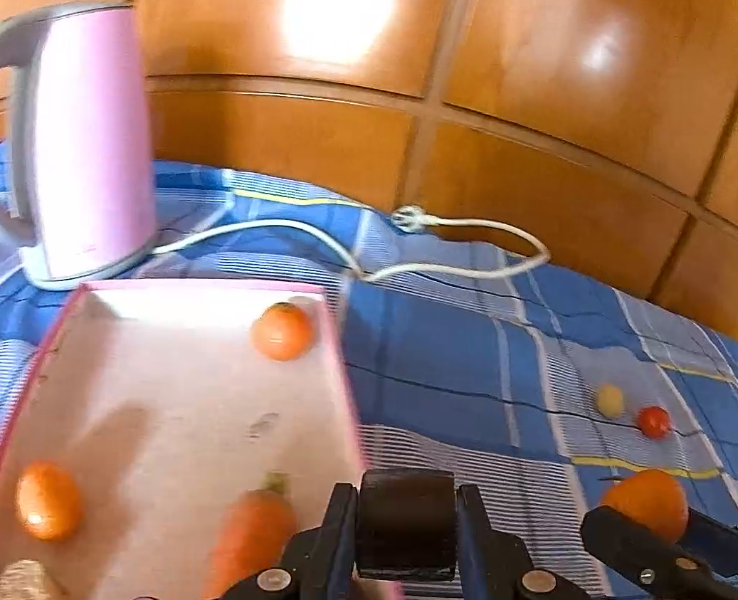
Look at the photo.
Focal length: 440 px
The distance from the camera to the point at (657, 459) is 27.5 centimetres.
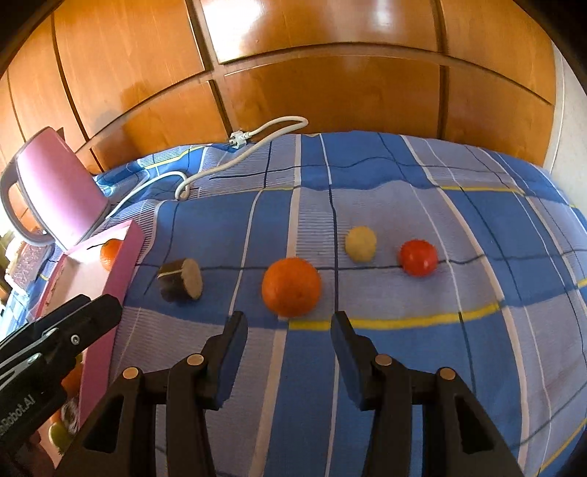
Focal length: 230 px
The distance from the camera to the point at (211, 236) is 21.3 centimetres.
